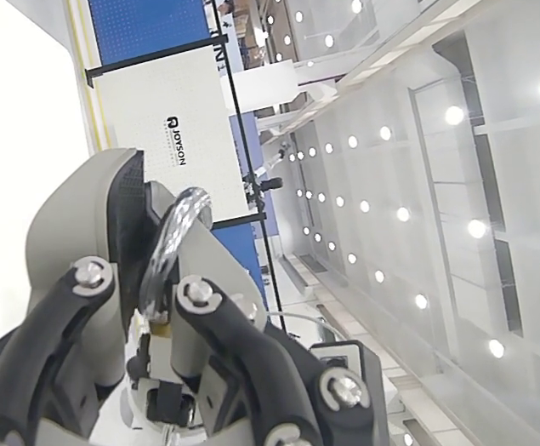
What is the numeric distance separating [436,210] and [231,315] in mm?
9605

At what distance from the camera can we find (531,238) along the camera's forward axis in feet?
25.760

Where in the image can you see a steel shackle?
(179, 227)

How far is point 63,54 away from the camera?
628mm

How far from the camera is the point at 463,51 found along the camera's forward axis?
27.066ft

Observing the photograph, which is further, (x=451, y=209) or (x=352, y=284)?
(x=352, y=284)

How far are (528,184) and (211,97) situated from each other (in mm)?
6465

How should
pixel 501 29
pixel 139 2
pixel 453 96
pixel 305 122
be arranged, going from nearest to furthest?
1. pixel 139 2
2. pixel 501 29
3. pixel 453 96
4. pixel 305 122

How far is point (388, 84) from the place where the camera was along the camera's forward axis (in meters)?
9.380

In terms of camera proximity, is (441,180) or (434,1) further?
(441,180)

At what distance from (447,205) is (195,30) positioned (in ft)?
23.487

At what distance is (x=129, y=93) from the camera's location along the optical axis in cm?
309.6

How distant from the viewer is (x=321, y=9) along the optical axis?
30.785 feet

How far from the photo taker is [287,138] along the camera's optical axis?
413.11 inches

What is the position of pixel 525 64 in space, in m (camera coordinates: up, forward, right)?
(2.520, 7.300, 3.990)

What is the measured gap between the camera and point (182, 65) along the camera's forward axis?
3103 mm

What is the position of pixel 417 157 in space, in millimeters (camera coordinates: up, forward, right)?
(1350, 9143, 2902)

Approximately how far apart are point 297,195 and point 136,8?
26.291 ft
